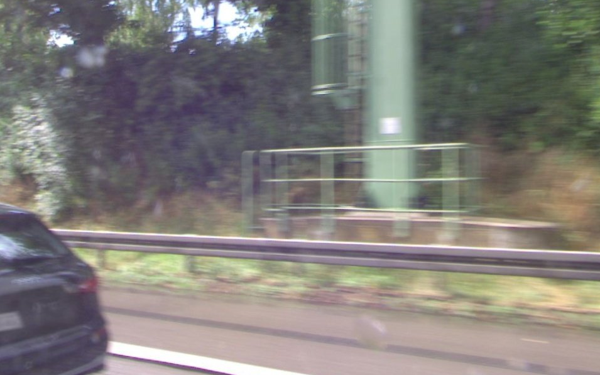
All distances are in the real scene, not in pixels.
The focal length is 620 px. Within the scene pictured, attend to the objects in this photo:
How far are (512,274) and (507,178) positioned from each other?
4.70 meters

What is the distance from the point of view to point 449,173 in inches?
435

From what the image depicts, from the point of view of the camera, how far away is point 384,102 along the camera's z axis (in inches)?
409

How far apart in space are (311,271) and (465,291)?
2165mm

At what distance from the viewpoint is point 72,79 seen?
53.4 feet

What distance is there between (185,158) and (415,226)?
7.08 m

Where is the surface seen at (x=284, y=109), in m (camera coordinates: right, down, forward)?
(-0.39, -1.84, 15.13)

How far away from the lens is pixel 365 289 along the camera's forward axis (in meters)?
8.35

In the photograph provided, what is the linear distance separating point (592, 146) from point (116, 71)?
12262 mm

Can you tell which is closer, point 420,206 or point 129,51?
point 420,206

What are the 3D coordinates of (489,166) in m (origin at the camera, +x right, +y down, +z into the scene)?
(3.40, -0.36, 11.57)

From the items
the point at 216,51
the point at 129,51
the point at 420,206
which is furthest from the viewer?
the point at 129,51

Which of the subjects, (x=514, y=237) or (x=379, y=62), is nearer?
(x=514, y=237)

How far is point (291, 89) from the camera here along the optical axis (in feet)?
48.7

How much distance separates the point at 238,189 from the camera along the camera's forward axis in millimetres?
13753

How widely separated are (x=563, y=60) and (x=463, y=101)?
198cm

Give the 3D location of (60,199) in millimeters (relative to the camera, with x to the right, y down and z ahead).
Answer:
(-6133, 299, 15233)

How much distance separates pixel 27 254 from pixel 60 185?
480 inches

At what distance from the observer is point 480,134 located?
1221 centimetres

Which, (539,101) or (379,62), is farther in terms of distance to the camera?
(539,101)

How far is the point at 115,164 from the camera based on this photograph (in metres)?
14.8

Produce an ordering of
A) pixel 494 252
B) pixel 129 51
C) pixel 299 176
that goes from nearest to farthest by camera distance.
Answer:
pixel 494 252, pixel 299 176, pixel 129 51

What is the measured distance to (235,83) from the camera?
1671cm
